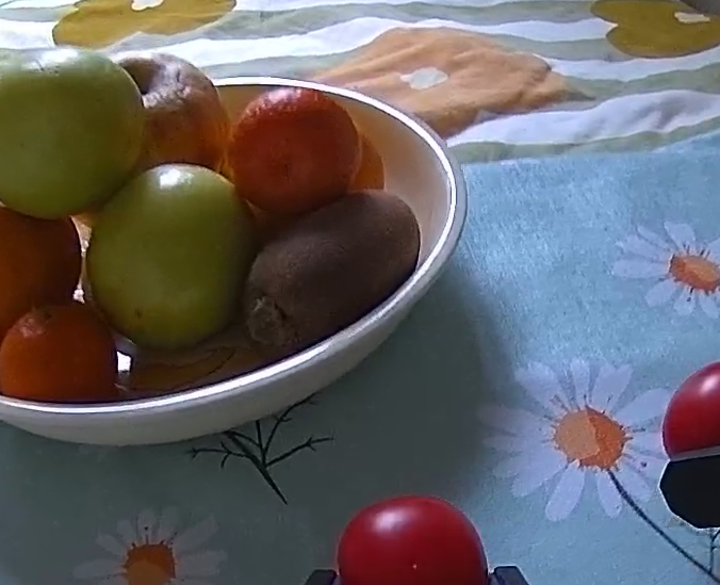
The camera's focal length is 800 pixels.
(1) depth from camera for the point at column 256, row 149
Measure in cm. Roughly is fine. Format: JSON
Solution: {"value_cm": 23}
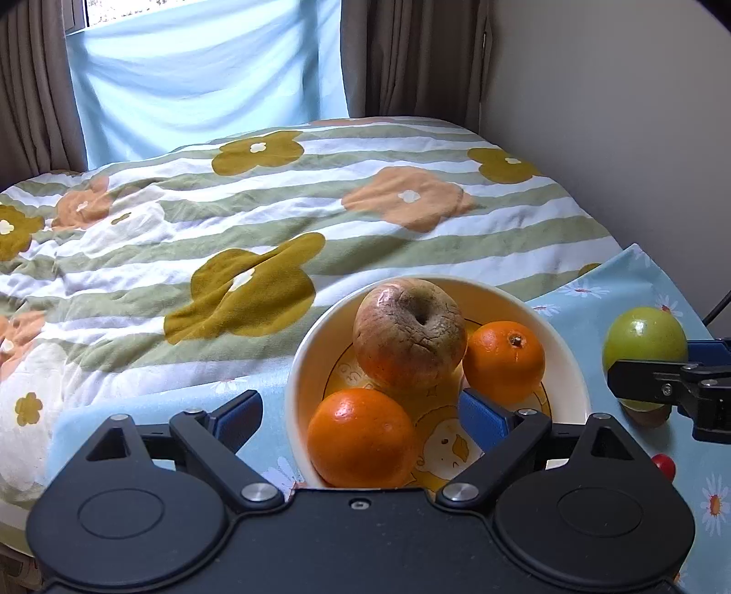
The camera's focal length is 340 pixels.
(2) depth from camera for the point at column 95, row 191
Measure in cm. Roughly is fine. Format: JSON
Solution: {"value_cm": 76}
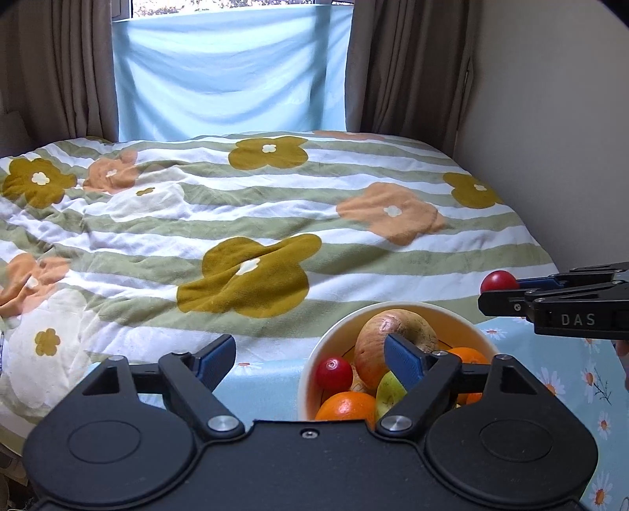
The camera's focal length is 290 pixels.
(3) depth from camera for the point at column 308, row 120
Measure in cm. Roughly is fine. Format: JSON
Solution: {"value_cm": 130}
